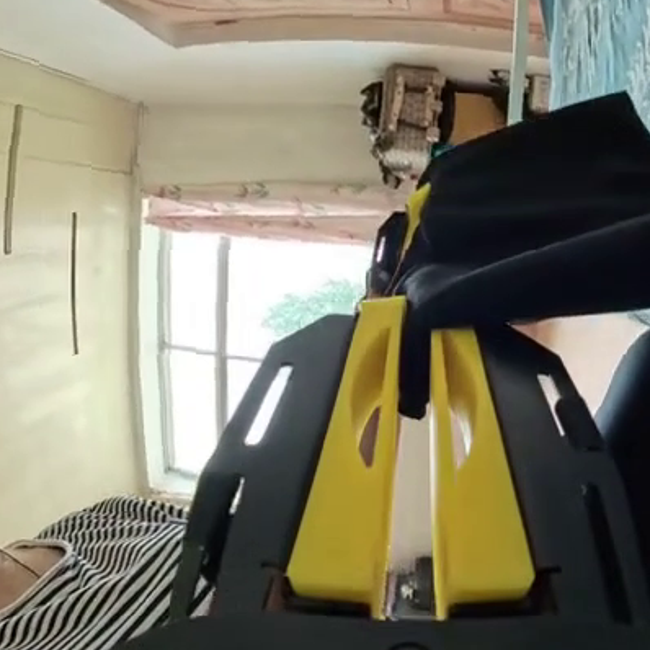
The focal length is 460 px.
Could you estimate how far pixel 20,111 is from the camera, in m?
about 3.06 m
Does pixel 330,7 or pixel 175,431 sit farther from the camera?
pixel 175,431
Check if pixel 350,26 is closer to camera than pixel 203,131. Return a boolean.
true
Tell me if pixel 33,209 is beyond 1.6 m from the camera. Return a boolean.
true
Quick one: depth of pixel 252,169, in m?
about 4.10 m
